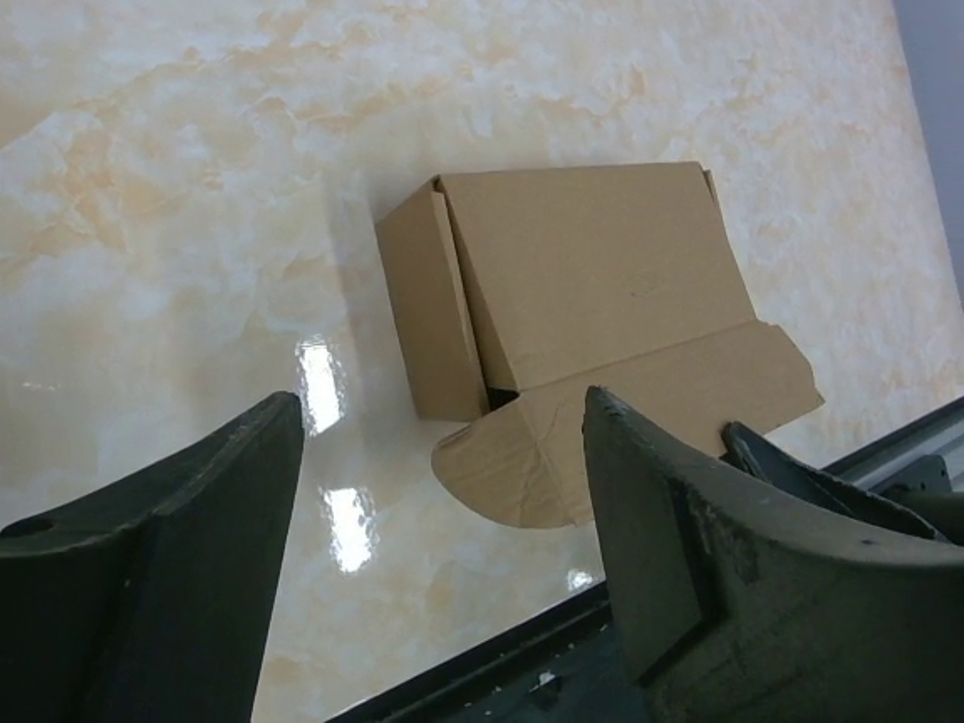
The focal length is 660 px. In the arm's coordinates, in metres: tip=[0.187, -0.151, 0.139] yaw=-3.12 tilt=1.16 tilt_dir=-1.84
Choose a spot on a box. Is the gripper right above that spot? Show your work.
Box: pixel (540, 286)
Where the gripper would land: (264, 426)
Offset right in the picture: about 0.095 m
Offset up in the picture: about 0.057 m
Picture right, in the arm's axes = (cos(yaw), sin(yaw)) = (cos(-3.12), sin(-3.12)) = (-1.000, -0.022)
Picture up, in the arm's axes = (-sin(yaw), cos(yaw)) = (0.022, -1.000)
Move = offset right * picture right + offset up * picture up = 0.095 * (-1.000, -0.022) + 0.057 * (0.022, -1.000) = (-0.094, -0.059) m
New position = tip + move = (0.187, -0.151) + (-0.094, -0.059) = (0.093, -0.210) m
Distance to move = sqrt((-0.094)^2 + (-0.059)^2) = 0.111 m
Lined up (within 0.02 m)? 0.111 >= 0.02, so no
